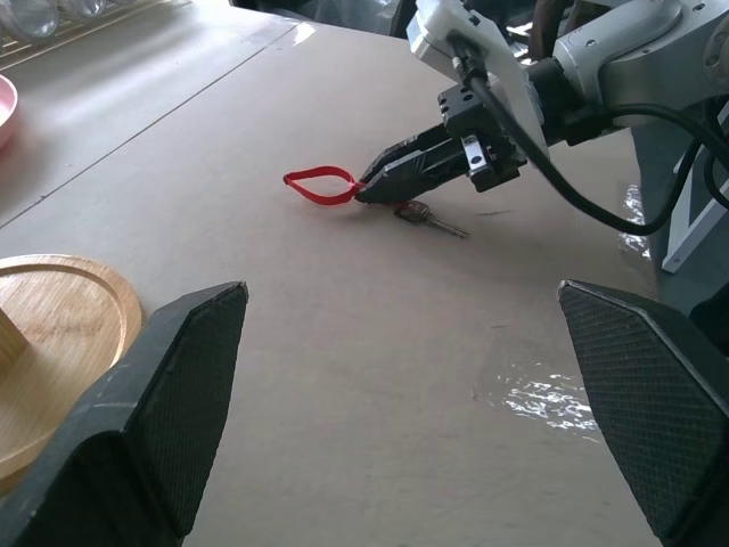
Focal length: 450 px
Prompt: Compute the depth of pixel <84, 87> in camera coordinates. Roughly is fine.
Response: 41cm

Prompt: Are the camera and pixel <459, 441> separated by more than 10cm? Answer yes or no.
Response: yes

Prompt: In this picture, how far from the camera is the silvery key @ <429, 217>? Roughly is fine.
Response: 31cm

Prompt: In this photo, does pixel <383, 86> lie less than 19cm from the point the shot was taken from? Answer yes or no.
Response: no

